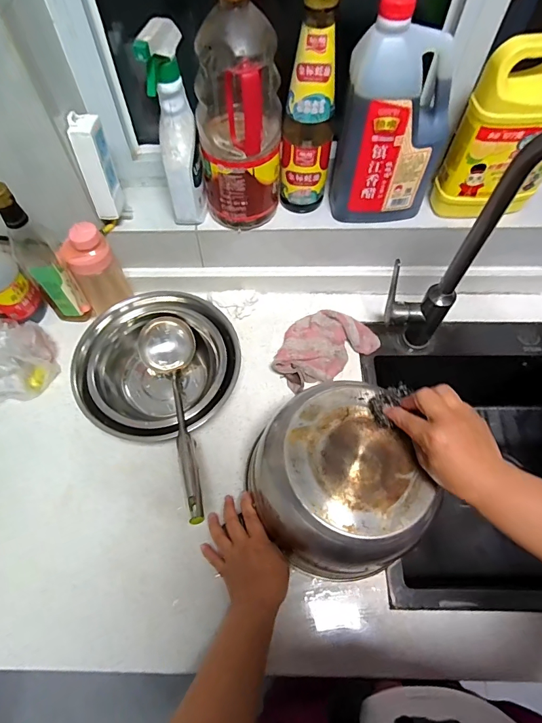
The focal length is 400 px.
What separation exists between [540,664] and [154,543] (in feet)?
1.680

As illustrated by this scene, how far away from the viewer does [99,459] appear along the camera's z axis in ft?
1.992

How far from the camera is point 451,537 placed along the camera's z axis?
689mm

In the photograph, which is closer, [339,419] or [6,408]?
[339,419]

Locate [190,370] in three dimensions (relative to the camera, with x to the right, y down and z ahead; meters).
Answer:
(-0.138, 0.017, 0.677)

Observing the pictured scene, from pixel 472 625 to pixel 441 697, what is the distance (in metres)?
0.160

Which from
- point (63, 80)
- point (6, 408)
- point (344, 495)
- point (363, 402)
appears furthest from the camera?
point (6, 408)

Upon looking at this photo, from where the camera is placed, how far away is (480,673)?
19.45 inches

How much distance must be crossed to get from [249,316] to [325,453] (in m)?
0.345

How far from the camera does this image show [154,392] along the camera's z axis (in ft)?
2.164

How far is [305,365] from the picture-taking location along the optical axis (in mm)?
661

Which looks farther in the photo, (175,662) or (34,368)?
(34,368)

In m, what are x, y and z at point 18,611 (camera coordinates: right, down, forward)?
(-0.337, 0.333, 0.504)

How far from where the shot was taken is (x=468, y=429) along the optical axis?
39.9 cm

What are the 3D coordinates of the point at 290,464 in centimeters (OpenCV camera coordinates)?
(2.2, 11.6, 44.5)

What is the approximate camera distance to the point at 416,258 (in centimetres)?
70.7

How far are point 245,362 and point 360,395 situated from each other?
252mm

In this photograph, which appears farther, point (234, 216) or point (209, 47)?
point (234, 216)

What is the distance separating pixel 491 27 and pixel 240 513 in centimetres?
69.1

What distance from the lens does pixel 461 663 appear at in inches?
19.55

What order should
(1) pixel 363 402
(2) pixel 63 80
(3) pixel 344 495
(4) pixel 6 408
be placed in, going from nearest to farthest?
(3) pixel 344 495, (1) pixel 363 402, (2) pixel 63 80, (4) pixel 6 408

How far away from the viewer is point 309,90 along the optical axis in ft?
1.690

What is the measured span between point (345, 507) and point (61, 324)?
2.005 feet
